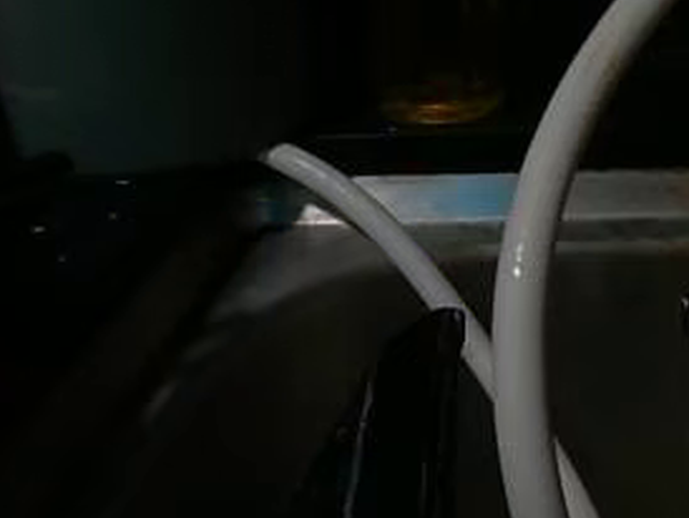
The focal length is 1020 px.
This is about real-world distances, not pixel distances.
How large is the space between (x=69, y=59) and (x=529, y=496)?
8.68 inches

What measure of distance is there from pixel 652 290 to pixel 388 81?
124 mm

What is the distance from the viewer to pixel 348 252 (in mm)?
351

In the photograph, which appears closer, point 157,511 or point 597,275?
point 157,511

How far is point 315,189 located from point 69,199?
7.9cm

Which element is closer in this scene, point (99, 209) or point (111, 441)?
point (111, 441)

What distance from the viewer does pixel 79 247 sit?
0.315 metres

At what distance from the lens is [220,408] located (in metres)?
0.316

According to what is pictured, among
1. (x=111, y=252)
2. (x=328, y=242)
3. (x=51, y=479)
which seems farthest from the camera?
(x=328, y=242)

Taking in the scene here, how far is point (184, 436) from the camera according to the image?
302 millimetres

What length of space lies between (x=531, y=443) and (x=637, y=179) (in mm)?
179

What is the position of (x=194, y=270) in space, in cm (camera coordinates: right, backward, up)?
(-4.7, -33.8, -0.3)

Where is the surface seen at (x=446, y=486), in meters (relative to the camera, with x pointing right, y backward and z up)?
(0.008, -0.081, -0.018)

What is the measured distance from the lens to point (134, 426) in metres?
0.288

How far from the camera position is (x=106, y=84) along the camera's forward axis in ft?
1.114

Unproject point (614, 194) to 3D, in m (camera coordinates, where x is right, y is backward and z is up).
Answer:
(0.093, -0.343, 0.022)

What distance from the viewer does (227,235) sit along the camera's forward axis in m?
0.357

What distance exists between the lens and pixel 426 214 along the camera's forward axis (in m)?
0.357

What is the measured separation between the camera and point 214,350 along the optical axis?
32.4 cm

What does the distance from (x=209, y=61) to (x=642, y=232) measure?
0.514 feet

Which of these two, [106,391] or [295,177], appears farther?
[295,177]

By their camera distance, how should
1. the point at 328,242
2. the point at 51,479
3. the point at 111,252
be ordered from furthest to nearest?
the point at 328,242
the point at 111,252
the point at 51,479

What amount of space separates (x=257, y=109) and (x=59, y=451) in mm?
145
